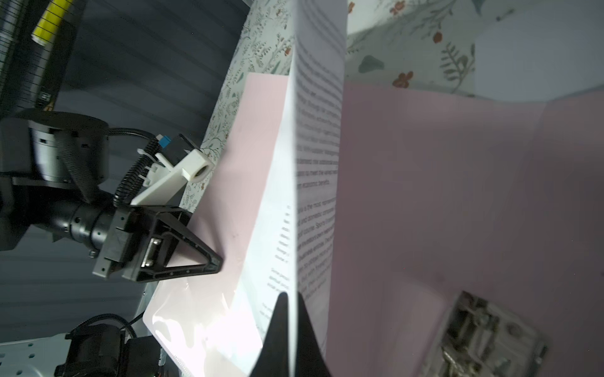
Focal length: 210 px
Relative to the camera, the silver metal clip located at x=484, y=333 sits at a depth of 111 mm.
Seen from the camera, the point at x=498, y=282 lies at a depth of 112 mm.
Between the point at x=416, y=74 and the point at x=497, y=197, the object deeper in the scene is the point at x=416, y=74.
